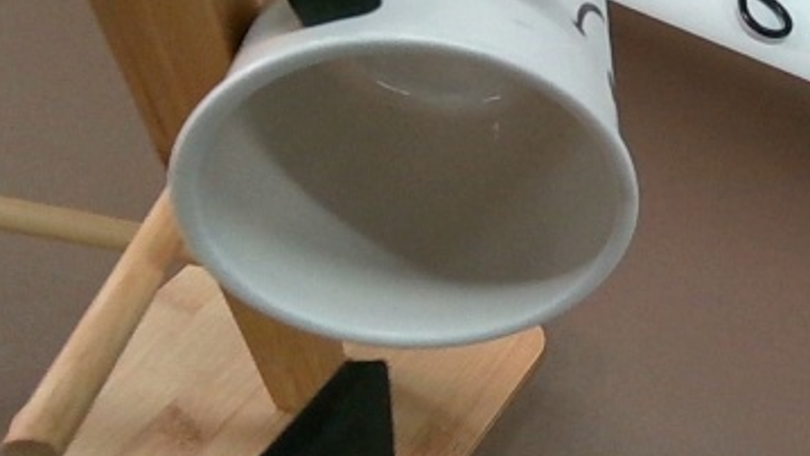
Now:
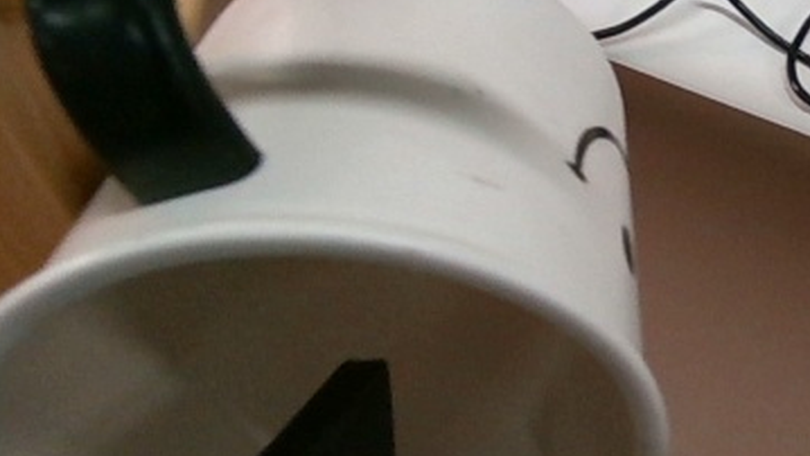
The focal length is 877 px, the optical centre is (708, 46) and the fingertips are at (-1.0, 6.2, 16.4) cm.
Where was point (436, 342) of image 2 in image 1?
[489, 134]
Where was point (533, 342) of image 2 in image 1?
[552, 130]
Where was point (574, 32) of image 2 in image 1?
out of view
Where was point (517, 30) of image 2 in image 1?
out of view
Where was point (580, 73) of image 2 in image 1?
out of view
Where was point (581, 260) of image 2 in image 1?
[584, 78]
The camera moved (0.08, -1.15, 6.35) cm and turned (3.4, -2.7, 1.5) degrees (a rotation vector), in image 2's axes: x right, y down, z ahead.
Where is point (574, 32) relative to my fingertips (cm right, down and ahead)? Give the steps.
In image 1: out of view, so can't triangulate
Estimated depth: about 17.4 cm
Right of the camera = (x - centre x) * depth / focal length = (574 - 708) * 17.4 / 877 = -2.7 cm
Down from the camera = (y - centre y) * depth / focal length = (32 - 46) * 17.4 / 877 = -0.3 cm
From the fingertips = (right, down, depth) - fingertips = (-2.7, -0.3, 17.4) - (-1.0, 6.2, 16.4) = (-1.7, -6.5, 1.0) cm
Between the fingers? no
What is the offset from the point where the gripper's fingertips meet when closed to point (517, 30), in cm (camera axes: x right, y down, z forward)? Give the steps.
In image 1: out of view, so can't triangulate
Estimated depth: about 15.6 cm
Right of the camera = (x - centre x) * depth / focal length = (517 - 708) * 15.6 / 877 = -3.4 cm
Down from the camera = (y - centre y) * depth / focal length = (30 - 46) * 15.6 / 877 = -0.3 cm
From the fingertips = (right, down, depth) - fingertips = (-3.4, -0.3, 15.6) - (-1.0, 6.2, 16.4) = (-2.4, -6.5, -0.8) cm
Between the fingers? no
